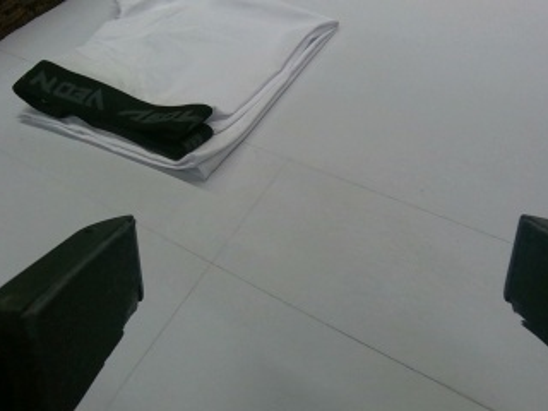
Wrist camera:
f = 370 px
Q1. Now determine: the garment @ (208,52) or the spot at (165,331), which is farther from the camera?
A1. the garment @ (208,52)

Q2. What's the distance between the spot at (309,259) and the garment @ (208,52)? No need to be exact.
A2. 233 millimetres

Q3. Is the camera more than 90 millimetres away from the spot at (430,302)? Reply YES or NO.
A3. YES

